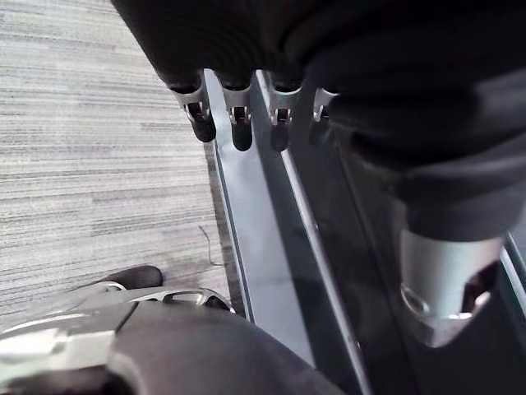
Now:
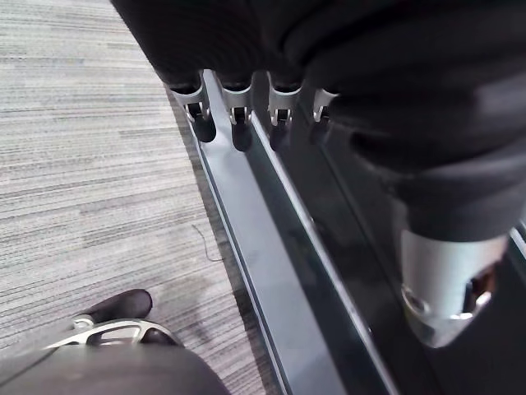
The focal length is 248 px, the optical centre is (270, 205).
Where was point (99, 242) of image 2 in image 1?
[106, 232]
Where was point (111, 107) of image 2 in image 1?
[136, 97]
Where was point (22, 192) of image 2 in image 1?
[40, 174]
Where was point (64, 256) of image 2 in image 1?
[72, 242]
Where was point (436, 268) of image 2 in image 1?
on the gripper
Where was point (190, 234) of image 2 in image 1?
[195, 234]
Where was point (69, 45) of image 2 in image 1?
[103, 30]
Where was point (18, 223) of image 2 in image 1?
[32, 204]
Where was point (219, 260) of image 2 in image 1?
[221, 265]
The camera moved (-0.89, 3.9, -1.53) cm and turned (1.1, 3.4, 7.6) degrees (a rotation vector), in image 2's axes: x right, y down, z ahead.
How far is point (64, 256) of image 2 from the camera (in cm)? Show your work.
In image 1: (72, 242)
Lens distortion: small
With the camera's turn undone = (72, 242) rotated by (-1.1, -3.4, -7.6) degrees = (53, 277)
Parallax in y = 277 - 256 = 21 px
Pixels from centre = 277 - 205 = 72 px
Depth = (focal length · move down - pixels from centre · move ahead) / parallax = (248 · 3.9 - 72 · (-1.53)) / 21 = (967.2 - (-110.16)) / 21 = 1077.36 / 21 = 51.3 cm
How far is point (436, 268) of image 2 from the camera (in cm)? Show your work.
In image 1: it moves with the camera, so can't triangulate
Depth by eye ≈ 7.5 cm
